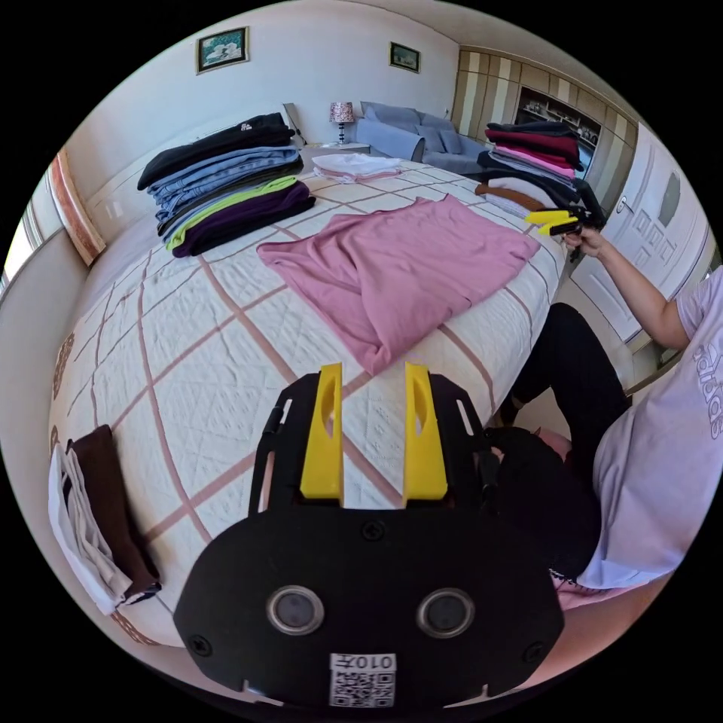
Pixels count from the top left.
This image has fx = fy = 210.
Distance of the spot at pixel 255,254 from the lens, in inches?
around 13.6 inches

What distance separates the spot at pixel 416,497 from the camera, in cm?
around 6.0 centimetres

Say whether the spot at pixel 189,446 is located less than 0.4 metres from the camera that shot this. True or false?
true

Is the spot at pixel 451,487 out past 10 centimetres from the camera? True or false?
false

